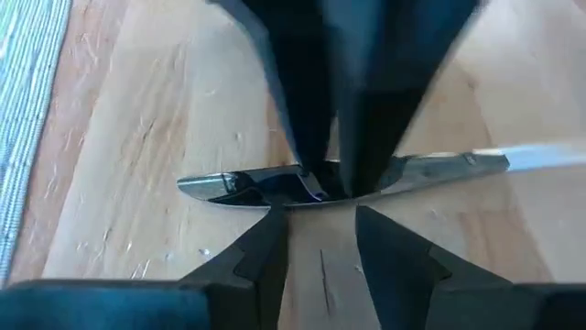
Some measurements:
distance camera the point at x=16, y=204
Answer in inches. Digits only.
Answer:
4.5
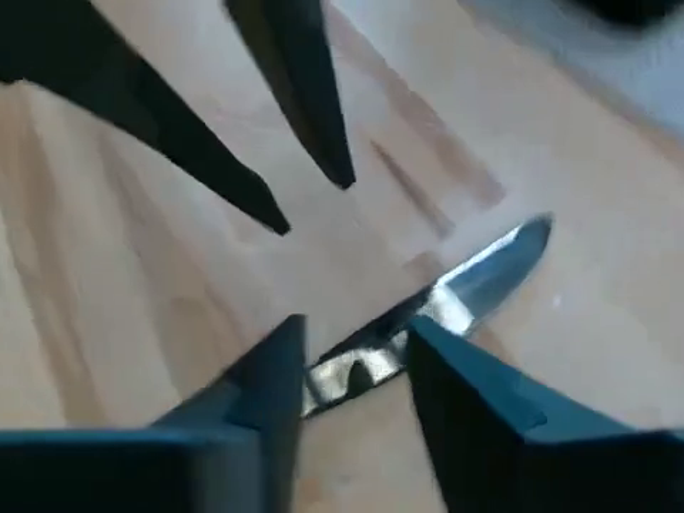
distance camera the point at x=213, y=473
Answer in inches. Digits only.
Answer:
1.3
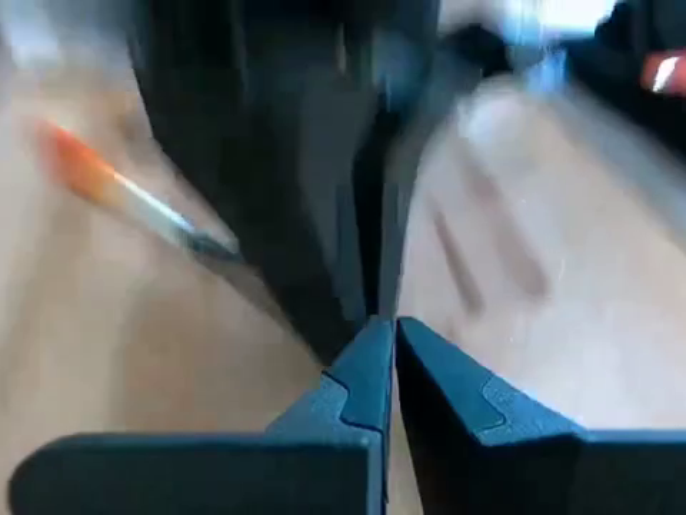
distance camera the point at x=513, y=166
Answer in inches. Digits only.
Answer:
7.1
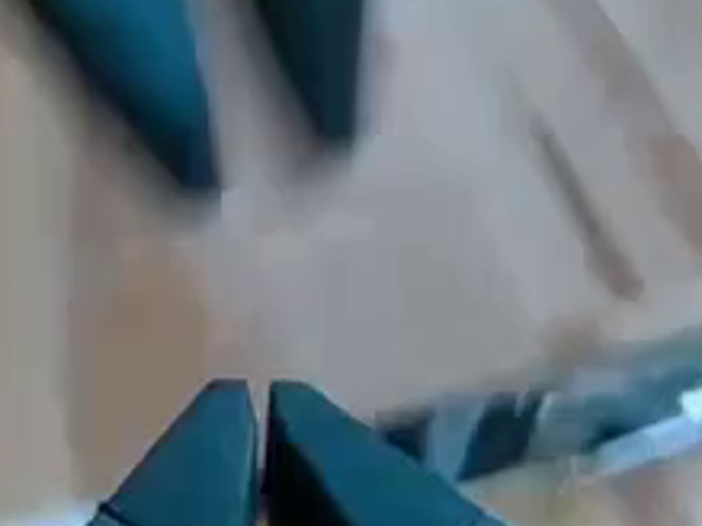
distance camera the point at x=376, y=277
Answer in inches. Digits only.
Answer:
8.2
